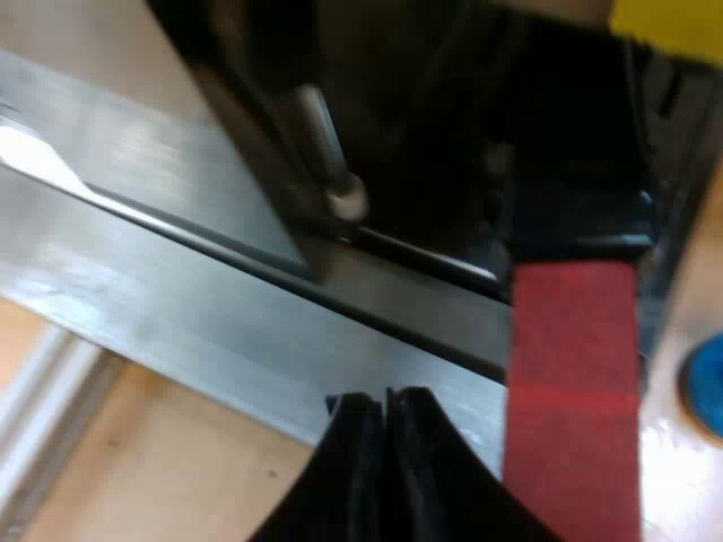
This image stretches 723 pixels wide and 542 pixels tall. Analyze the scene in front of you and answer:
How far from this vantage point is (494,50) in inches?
11.60

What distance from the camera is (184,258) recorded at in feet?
0.95

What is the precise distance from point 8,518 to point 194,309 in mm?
117

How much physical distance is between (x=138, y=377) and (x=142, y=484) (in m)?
0.05

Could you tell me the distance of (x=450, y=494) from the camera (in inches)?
3.24

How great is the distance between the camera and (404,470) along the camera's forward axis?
95mm

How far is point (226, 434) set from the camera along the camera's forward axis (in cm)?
31.1

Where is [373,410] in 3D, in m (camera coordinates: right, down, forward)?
(0.000, 0.019, 0.105)

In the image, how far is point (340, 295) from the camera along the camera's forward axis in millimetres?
276

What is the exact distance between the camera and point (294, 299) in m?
0.28

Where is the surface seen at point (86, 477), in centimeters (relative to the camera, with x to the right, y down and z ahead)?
(-12.7, 8.5, 31.0)

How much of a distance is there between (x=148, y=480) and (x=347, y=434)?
241 millimetres

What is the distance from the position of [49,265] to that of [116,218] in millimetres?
35

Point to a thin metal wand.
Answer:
[328,158]

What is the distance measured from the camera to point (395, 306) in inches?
10.59

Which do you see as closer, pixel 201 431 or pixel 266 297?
pixel 266 297

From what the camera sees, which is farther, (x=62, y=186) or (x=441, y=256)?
(x=62, y=186)

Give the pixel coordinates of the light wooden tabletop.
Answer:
[158,474]

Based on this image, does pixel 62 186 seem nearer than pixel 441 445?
No
